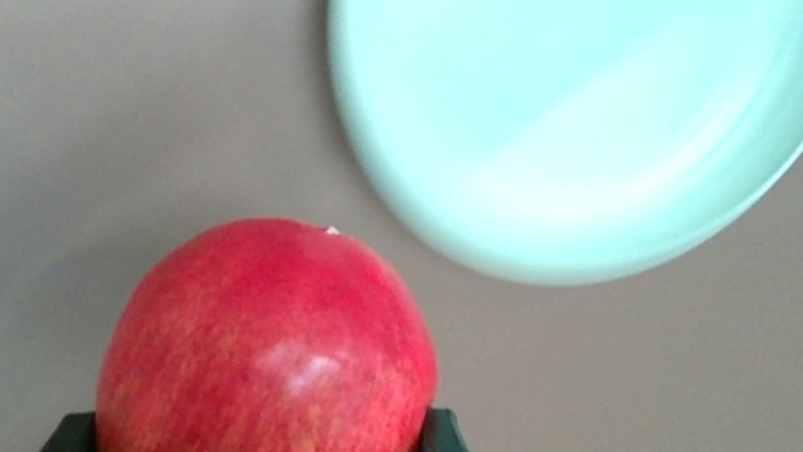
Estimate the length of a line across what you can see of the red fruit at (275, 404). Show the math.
True span ≈ 6.8 cm
Edges: (104, 357), (417, 444)
Span in the image = √((417 − 104)² + (444 − 357)²) = 325 px
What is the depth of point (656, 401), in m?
0.36
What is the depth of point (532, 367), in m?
0.34
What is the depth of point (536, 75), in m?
0.29
